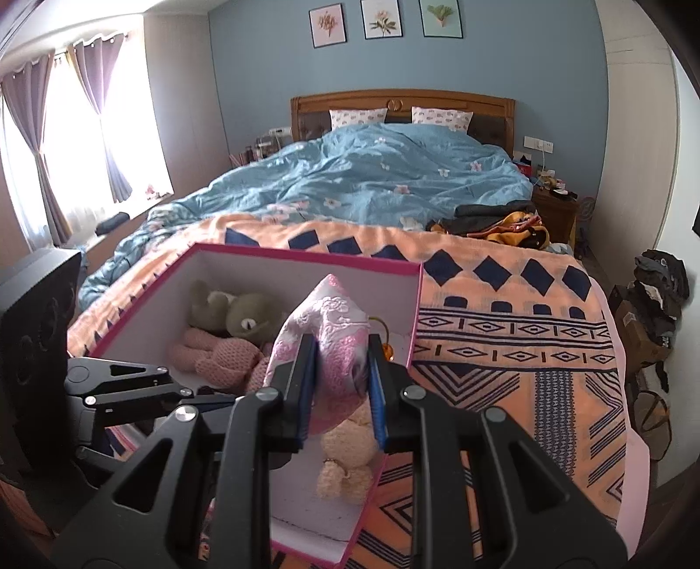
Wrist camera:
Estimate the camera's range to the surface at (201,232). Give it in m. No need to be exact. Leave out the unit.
0.6
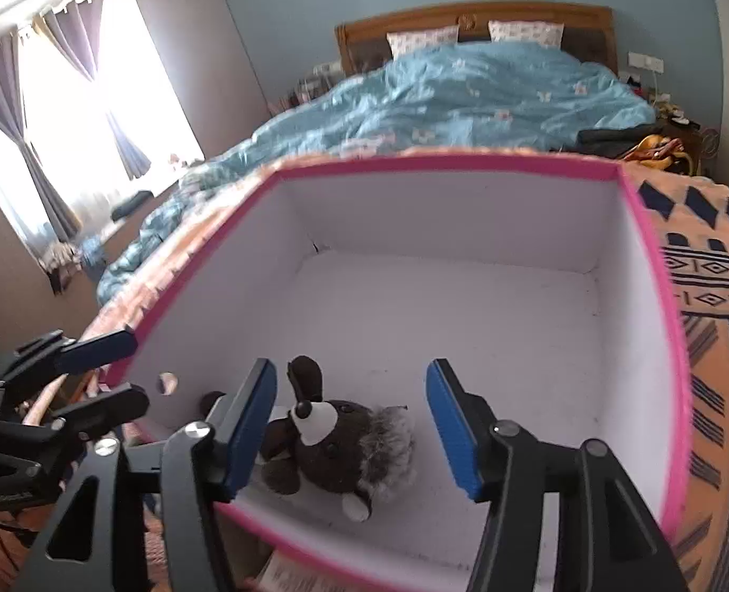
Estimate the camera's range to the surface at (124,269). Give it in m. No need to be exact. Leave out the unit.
0.8
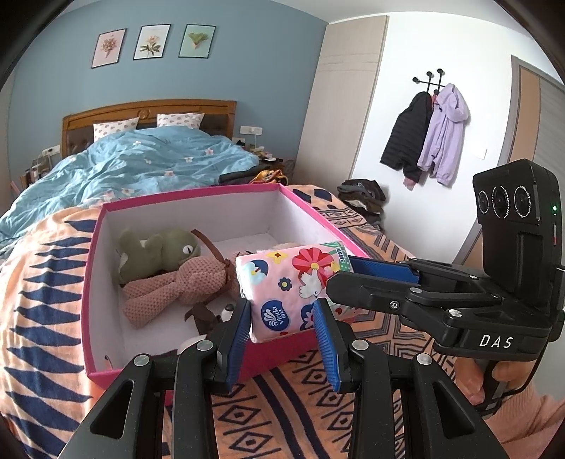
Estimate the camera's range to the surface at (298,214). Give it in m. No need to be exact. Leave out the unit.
0.3
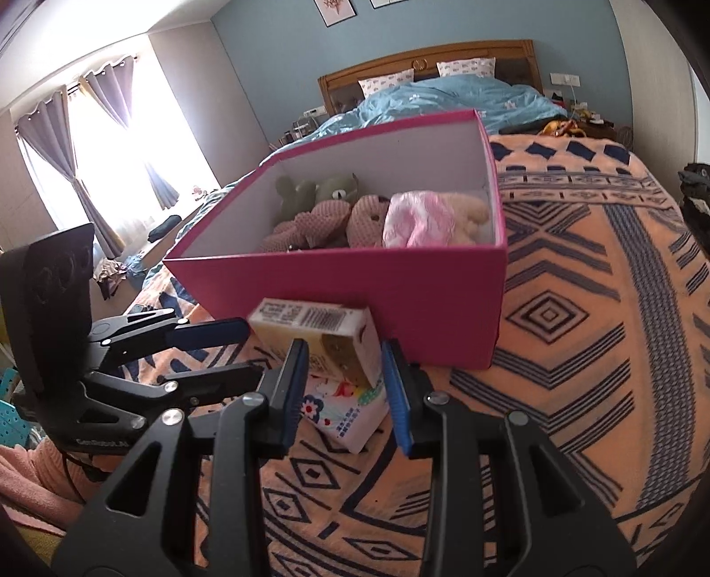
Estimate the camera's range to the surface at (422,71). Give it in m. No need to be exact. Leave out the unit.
1.5
